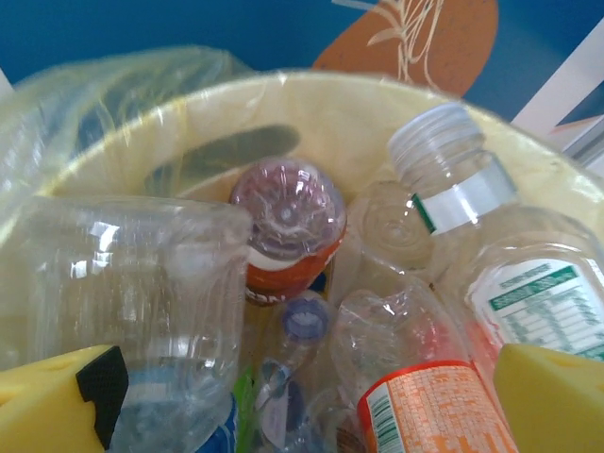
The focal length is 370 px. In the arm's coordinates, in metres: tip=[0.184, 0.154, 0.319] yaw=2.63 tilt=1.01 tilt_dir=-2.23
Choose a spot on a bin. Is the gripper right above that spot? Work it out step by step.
Bin: pixel (310, 104)
Where the gripper would land: (304, 368)
Error right in the image ≈ 0.008 m
Error up in the image ≈ 0.123 m
Image right, in the arm's axes = (cos(yaw), sin(yaw)) = (cos(2.63), sin(2.63)) = (-0.872, 0.490)
Image up, in the arm's axes = (-sin(yaw), cos(yaw)) = (-0.490, -0.872)
Move = error right × image right + error up × image up = 0.008 × (-0.872, 0.490) + 0.123 × (-0.490, -0.872) = (-0.067, -0.103) m
New position = tip + move = (0.184, 0.154) + (-0.067, -0.103) = (0.117, 0.051) m
Distance to move = √((-0.067)² + (-0.103)²) = 0.123 m
Lined up (within 0.02 m)? 0.123 ≥ 0.02, so no
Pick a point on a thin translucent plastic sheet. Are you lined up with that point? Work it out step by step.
Thin translucent plastic sheet: pixel (112, 86)
Where the gripper would land: (304, 368)
Error right in the image ≈ -0.068 m
Error up in the image ≈ 0.089 m
Image right, in the arm's axes = (cos(yaw), sin(yaw)) = (cos(2.63), sin(2.63)) = (-0.872, 0.490)
Image up, in the arm's axes = (-sin(yaw), cos(yaw)) = (-0.490, -0.872)
Move = error right × image right + error up × image up = -0.068 × (-0.872, 0.490) + 0.089 × (-0.490, -0.872) = (0.016, -0.111) m
New position = tip + move = (0.184, 0.154) + (0.016, -0.111) = (0.200, 0.043) m
Distance to move = √(0.016² + (-0.111)²) = 0.112 m
Lined up (within 0.02 m)? 0.112 ≥ 0.02, so no
